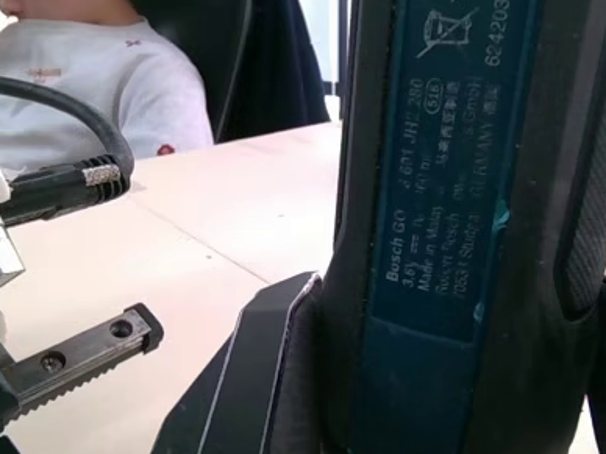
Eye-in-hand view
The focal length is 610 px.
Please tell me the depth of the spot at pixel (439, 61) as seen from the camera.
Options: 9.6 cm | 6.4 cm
6.4 cm

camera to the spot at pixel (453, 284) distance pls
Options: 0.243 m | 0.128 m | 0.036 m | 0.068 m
0.068 m

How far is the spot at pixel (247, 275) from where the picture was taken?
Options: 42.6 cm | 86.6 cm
42.6 cm

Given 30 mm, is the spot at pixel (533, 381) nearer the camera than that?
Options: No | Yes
No

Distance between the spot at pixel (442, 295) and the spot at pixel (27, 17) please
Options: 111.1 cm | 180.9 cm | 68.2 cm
111.1 cm

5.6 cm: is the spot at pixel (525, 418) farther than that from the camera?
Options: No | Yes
Yes

